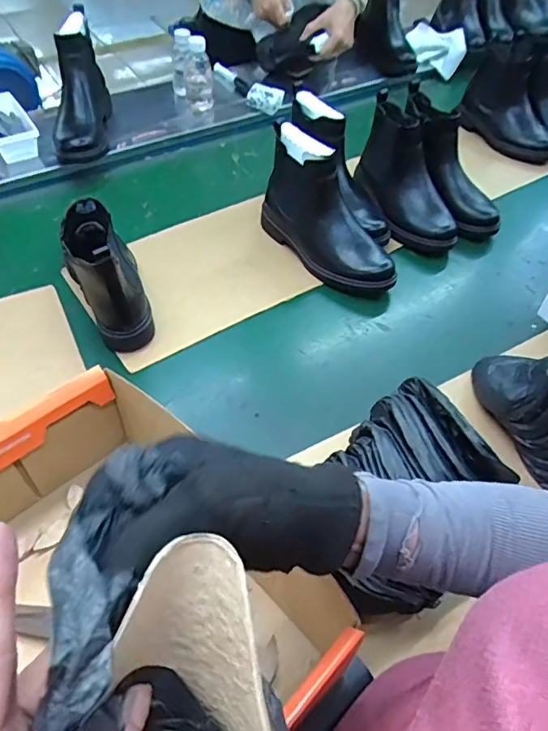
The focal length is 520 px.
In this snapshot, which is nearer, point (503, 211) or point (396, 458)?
point (396, 458)

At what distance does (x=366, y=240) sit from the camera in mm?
820

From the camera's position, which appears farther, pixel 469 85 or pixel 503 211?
pixel 469 85

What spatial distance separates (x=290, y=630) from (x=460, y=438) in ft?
0.856

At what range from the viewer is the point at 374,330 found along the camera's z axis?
784 millimetres

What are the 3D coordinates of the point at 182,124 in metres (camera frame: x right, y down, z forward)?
(-0.204, -0.539, 1.168)

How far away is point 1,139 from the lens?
91.8 centimetres

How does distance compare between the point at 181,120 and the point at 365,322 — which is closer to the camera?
the point at 365,322

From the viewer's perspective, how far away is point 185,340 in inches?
29.87

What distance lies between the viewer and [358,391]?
28.46 inches

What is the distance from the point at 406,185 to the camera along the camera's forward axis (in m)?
0.887

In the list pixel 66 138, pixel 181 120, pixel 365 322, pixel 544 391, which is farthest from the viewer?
pixel 181 120

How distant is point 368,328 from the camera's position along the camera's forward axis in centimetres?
78.5

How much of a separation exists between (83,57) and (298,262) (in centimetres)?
54.3

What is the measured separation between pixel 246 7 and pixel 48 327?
94.1 centimetres

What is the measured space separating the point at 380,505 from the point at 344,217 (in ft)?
2.008

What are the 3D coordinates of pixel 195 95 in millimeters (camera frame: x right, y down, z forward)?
(-162, -561, 1086)

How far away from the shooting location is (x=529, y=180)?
1.180m

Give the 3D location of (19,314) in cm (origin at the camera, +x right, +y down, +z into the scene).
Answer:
(-36.9, -7.5, 75.7)

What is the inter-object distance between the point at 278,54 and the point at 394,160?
1.574 ft

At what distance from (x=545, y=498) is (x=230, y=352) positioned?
0.488 m

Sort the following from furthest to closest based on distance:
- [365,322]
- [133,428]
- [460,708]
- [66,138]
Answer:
[66,138] > [365,322] > [133,428] > [460,708]

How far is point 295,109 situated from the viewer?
89.9cm
